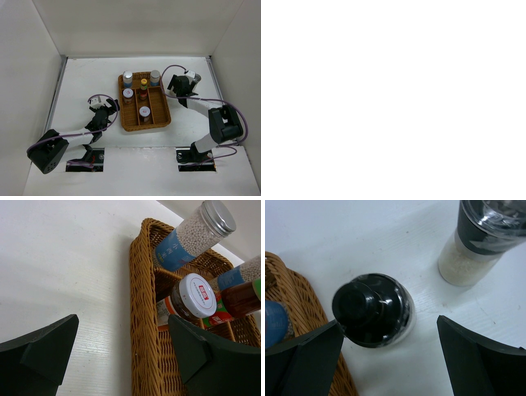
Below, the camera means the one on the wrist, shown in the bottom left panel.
Question: Distance from the end of the fingers to the white-lidded jar @ [195, 296], please. I need it in meters. Just the number.
Answer: 0.105

